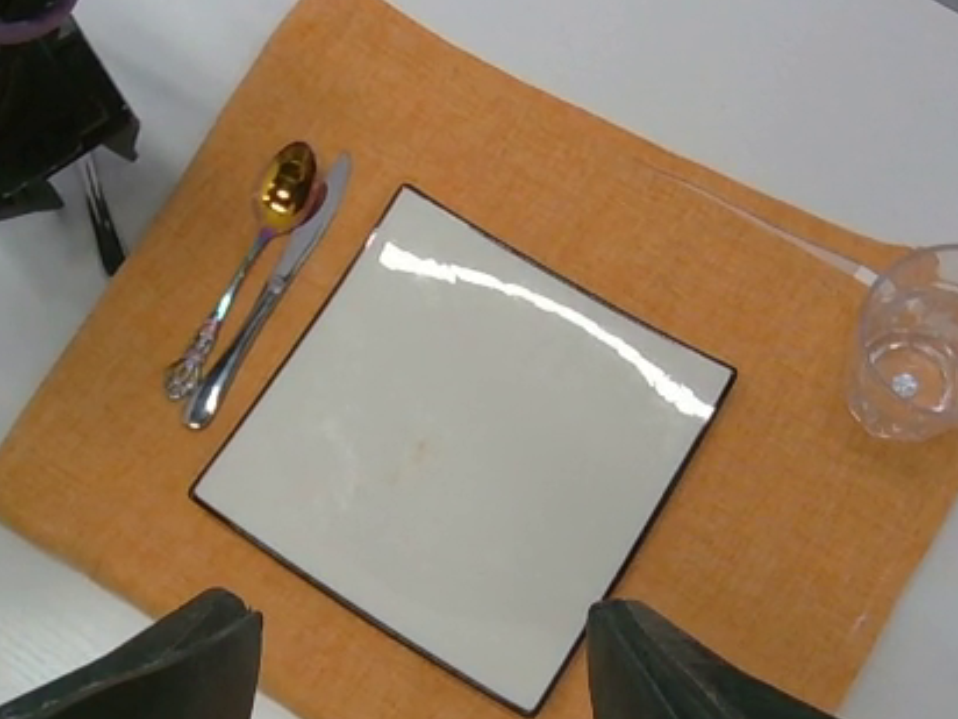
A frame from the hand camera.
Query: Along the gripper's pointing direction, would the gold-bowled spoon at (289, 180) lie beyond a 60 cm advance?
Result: No.
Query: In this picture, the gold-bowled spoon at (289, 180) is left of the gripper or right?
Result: For the gold-bowled spoon at (289, 180), it's left.
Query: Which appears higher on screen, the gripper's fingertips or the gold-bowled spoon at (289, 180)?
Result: In the photo, the gold-bowled spoon at (289, 180) appears higher than the gripper's fingertips.
